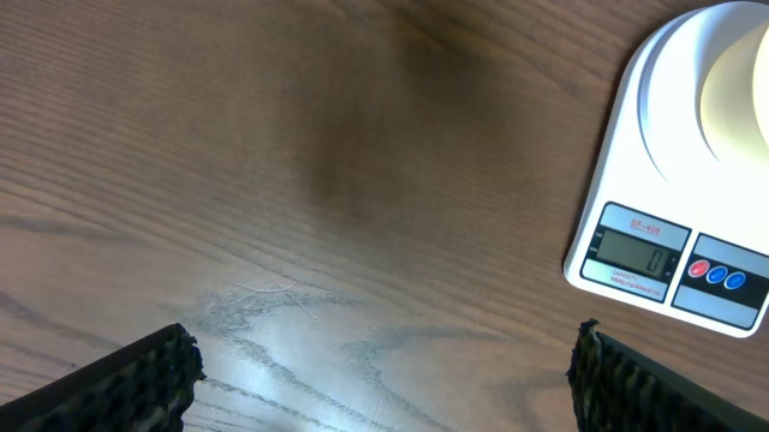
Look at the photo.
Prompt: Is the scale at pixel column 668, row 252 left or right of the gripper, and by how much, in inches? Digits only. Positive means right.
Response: 7.6

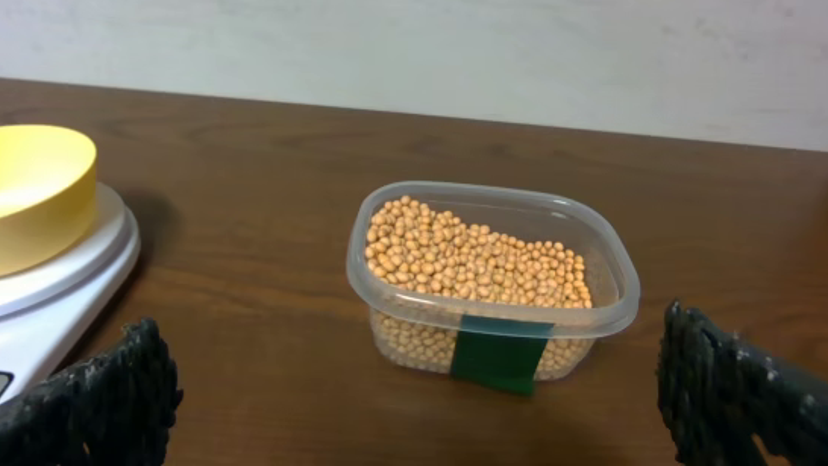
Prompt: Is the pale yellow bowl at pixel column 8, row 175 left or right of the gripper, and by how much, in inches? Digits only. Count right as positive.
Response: -10.5

